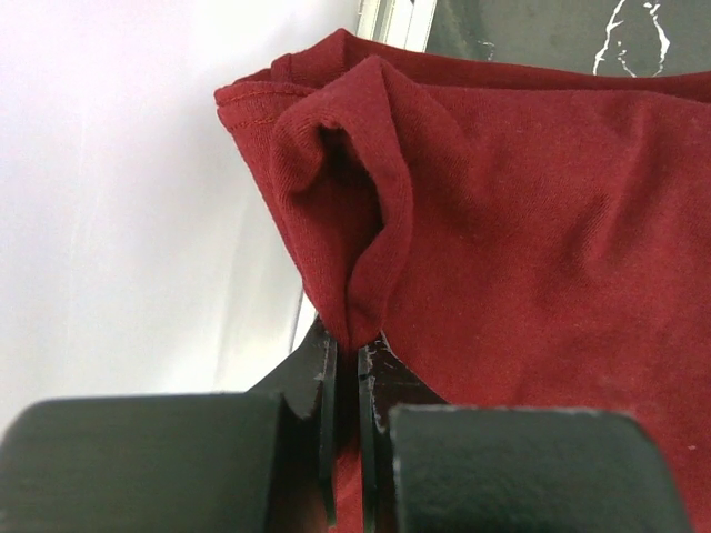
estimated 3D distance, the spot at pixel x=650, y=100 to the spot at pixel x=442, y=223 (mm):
79
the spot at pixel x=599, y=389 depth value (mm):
160
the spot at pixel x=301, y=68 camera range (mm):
139
